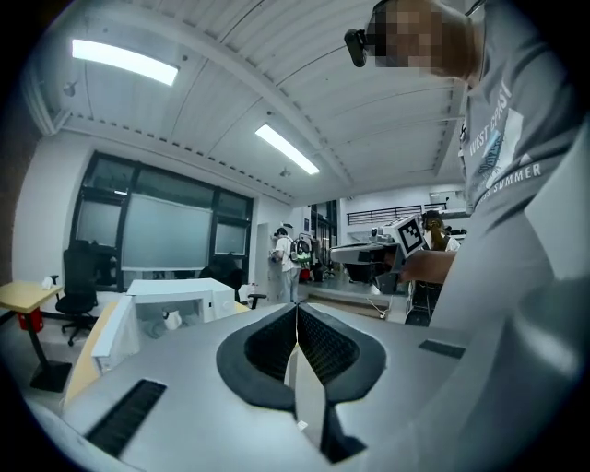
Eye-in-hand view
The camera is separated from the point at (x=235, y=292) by 159.8 cm.
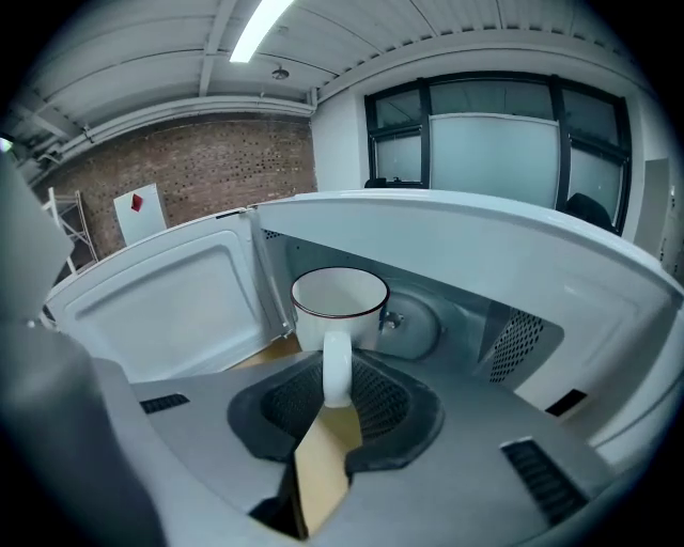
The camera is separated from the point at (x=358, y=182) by 247.5 cm.
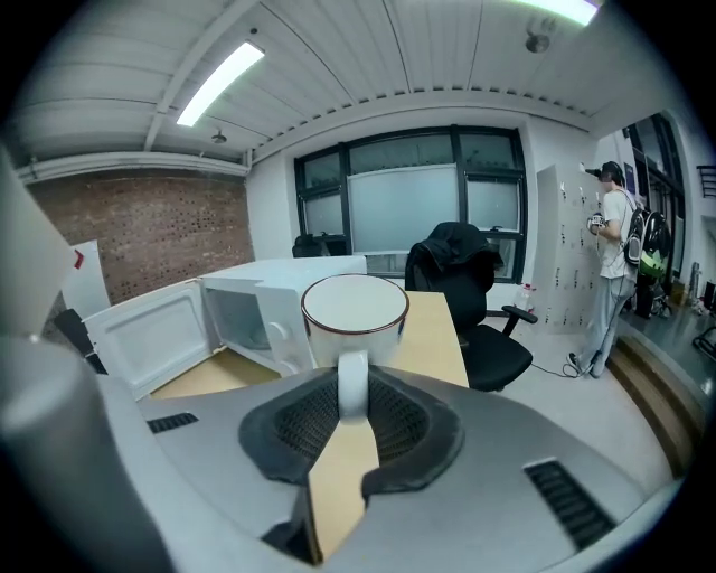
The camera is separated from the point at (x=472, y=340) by 88.3 cm.
